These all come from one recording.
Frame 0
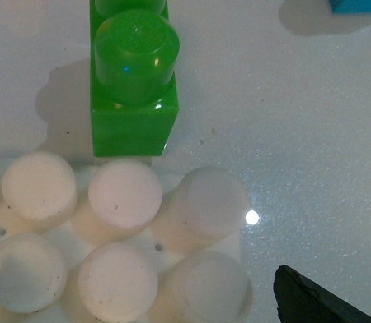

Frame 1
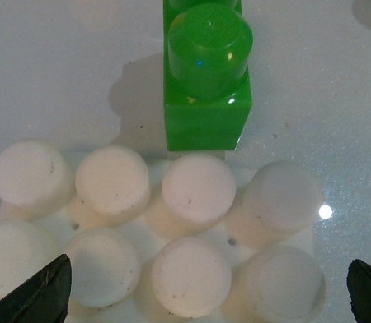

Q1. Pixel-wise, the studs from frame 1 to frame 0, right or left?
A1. left

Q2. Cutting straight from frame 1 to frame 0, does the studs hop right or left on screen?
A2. left

